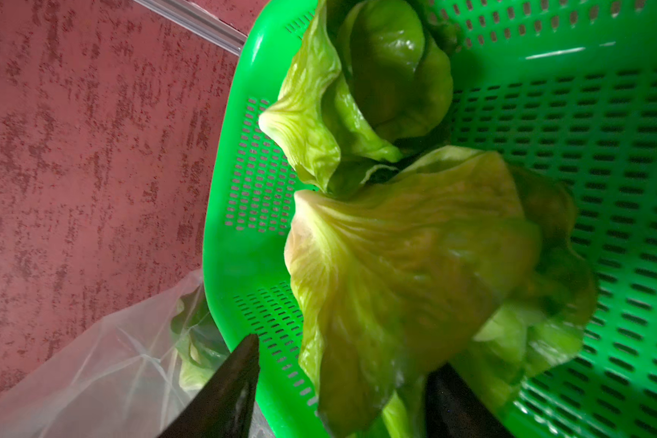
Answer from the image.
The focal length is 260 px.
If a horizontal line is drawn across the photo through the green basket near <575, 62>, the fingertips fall below it.
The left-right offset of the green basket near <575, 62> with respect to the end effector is 131 mm to the right.
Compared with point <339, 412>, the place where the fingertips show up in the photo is higher.
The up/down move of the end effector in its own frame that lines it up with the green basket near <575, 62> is 91 mm up.
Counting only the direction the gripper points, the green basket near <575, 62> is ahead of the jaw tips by 93 mm.
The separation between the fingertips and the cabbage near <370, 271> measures 39 mm.
